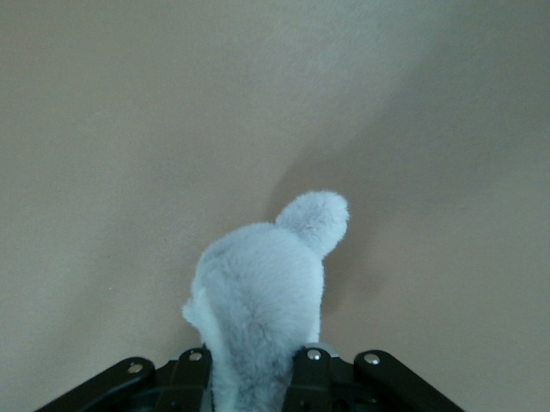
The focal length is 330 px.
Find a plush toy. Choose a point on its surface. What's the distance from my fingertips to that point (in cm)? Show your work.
Where the fingertips would meet: pixel (255, 328), depth ≈ 16.4 cm
Plush toy: pixel (253, 306), depth ≈ 12.3 cm
Ahead = object depth - fingertip depth = 12.3 - 16.4 = -4.1 cm
Right of the fingertips ≈ 0.2 cm
Down from the fingertips ≈ -2.3 cm
Total distance = sqrt(ahead^2 + right^2 + down^2) = sqrt((-4.1)^2 + 0.2^2 + (-2.3)^2) = 4.7 cm
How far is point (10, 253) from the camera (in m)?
0.261
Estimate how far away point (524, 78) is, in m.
0.217
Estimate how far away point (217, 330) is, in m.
0.124
